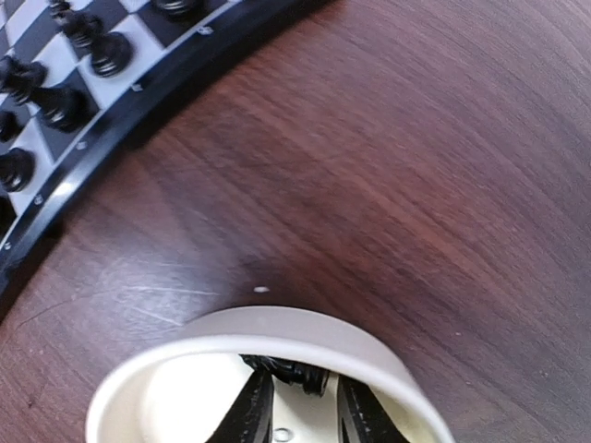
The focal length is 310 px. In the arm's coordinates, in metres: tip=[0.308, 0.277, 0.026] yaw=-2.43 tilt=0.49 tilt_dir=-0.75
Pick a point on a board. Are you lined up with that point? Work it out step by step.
Board: pixel (179, 54)
Where the gripper would land: (305, 386)
Gap right in the image ≈ -0.042 m
Gap up in the image ≈ 0.114 m
Image right, in the arm's axes = (cos(yaw), sin(yaw)) = (cos(-2.43), sin(-2.43)) = (-0.757, -0.653)
Image up, in the arm's axes = (-sin(yaw), cos(yaw)) = (0.653, -0.757)
Move = gap right × image right + gap up × image up = -0.042 × (-0.757, -0.653) + 0.114 × (0.653, -0.757) = (0.106, -0.059) m
Target = tip + move = (0.308, 0.277) + (0.106, -0.059) = (0.414, 0.218) m
Distance to move = √(0.106² + (-0.059)²) = 0.121 m
Lined up (within 0.02 m)? 0.121 ≥ 0.02, so no
